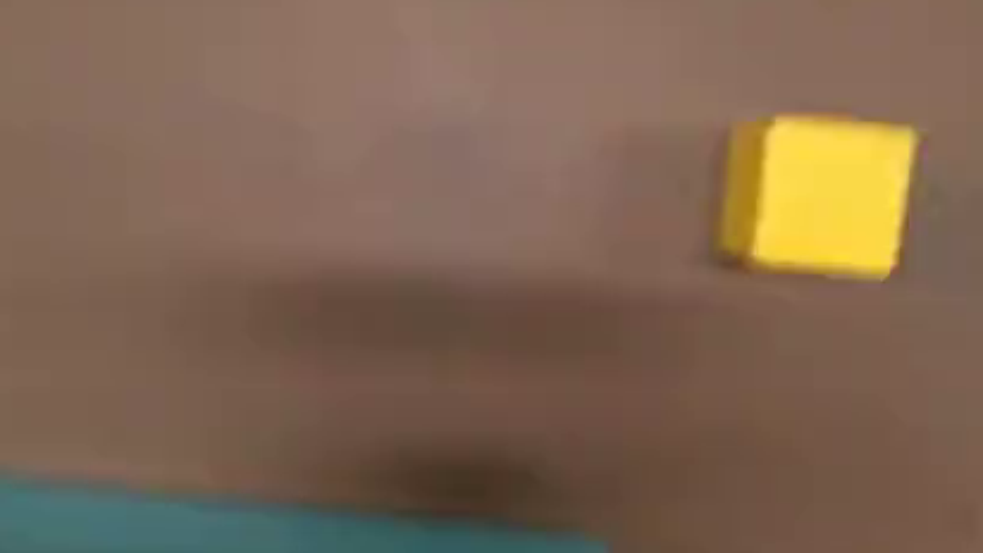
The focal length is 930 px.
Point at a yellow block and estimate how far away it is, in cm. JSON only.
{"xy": [817, 187], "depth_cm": 30.8}
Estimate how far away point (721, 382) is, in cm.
36.6
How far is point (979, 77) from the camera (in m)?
0.350
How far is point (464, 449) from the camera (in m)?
0.368
